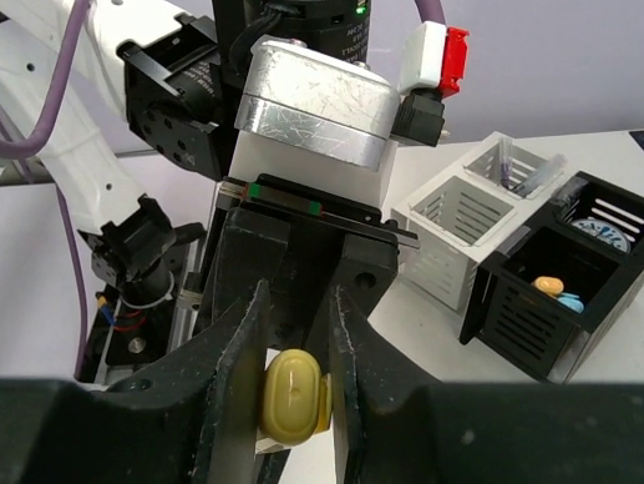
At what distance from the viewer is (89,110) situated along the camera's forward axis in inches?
30.30

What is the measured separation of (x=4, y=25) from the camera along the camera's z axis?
14.84 inches

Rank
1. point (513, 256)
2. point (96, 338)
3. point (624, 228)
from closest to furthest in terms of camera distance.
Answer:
point (513, 256), point (624, 228), point (96, 338)

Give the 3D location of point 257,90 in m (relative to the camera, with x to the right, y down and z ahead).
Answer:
(-0.017, -0.039, 0.124)

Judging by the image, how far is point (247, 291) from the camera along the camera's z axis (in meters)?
0.176

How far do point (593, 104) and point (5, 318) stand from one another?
0.924 metres

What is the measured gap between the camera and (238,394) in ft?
0.238

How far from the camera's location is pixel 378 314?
0.569m

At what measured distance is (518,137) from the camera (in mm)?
843

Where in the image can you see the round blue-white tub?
(606,231)

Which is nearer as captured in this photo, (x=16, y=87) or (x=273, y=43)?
(x=273, y=43)

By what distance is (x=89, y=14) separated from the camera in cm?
27.8

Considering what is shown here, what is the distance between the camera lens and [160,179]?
774 millimetres

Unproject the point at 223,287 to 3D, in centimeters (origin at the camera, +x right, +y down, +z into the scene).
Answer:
(-3.5, 1.6, 17.5)

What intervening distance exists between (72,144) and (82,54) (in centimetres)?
17.1

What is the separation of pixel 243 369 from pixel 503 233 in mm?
428

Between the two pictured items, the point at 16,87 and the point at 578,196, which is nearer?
the point at 16,87

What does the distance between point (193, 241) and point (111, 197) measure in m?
0.179
